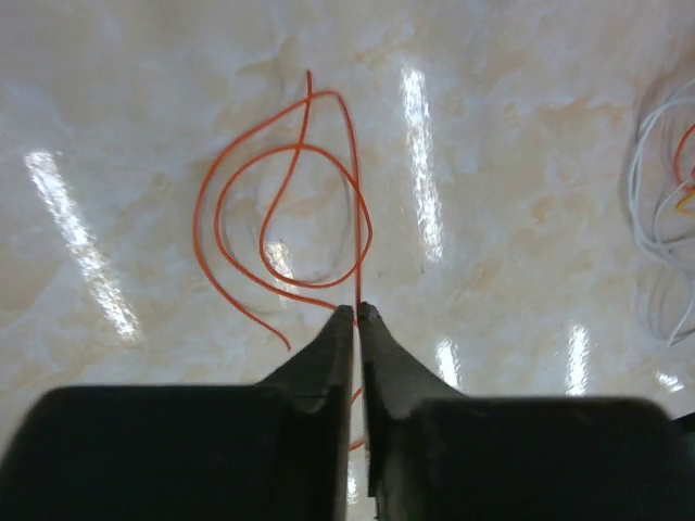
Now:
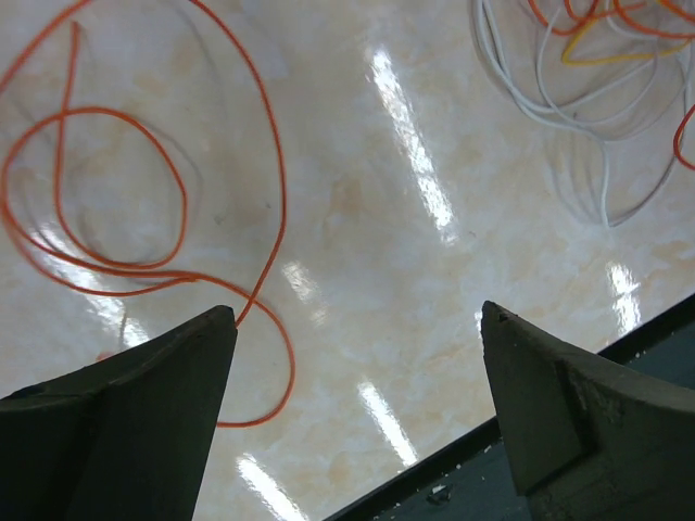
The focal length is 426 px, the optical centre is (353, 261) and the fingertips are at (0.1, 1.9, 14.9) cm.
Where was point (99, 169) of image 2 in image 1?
[305, 213]
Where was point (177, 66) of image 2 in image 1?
[398, 146]
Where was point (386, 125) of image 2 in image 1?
[532, 229]
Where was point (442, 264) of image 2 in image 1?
[531, 345]
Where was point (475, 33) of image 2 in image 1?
[624, 173]
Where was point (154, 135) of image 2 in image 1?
[362, 194]
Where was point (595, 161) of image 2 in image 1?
[672, 290]
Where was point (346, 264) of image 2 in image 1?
[462, 330]
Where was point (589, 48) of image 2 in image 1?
out of view
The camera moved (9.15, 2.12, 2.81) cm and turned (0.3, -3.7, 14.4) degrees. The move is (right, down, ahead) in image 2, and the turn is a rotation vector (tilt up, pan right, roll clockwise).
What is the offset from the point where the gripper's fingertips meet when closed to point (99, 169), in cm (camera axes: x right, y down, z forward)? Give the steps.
Same point in image 1: (305, 213)
Lens distortion: small
Corrected for the turn = (305, 213) rotated by (-0.3, 3.7, -14.4) degrees = (322, 225)
Shift in x = 322 − 99 = 223 px
Pixels from centre = 322 − 353 = -31 px
Depth = (focal length × move right − pixels from centre × move ahead) / shift = (426 × 9.15 − (-31) × 2.81) / 223 = (3897.9 − (-87.11)) / 223 = 3985.01 / 223 = 17.9 cm
Right of the camera = (x − centre x) × depth / focal length = (99 − 353) × 17.9 / 426 = -10.7 cm
Down from the camera = (y − centre y) × depth / focal length = (169 − 261) × 17.9 / 426 = -3.9 cm
From the fingertips = (right, down, depth) − fingertips = (-10.7, -3.9, 17.9) − (0.1, 1.9, 14.9) = (-10.8, -5.8, 3.0) cm
Between the fingers? no
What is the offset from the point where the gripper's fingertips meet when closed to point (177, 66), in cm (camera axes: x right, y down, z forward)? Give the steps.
Same point in image 1: (398, 146)
Lens distortion: small
Corrected for the turn = (398, 146) rotated by (-0.3, 3.7, -14.4) degrees = (396, 137)
Shift in x = 396 − 177 = 219 px
Pixels from centre = 396 − 353 = 43 px
Depth = (focal length × move right − pixels from centre × move ahead) / shift = (426 × 9.15 − 43 × 2.81) / 219 = (3897.9 − 120.83) / 219 = 3777.07 / 219 = 17.2 cm
Right of the camera = (x − centre x) × depth / focal length = (177 − 353) × 17.2 / 426 = -7.1 cm
Down from the camera = (y − centre y) × depth / focal length = (66 − 261) × 17.2 / 426 = -7.9 cm
From the fingertips = (right, down, depth) − fingertips = (-7.1, -7.9, 17.2) − (0.1, 1.9, 14.9) = (-7.2, -9.8, 2.3) cm
Between the fingers? no
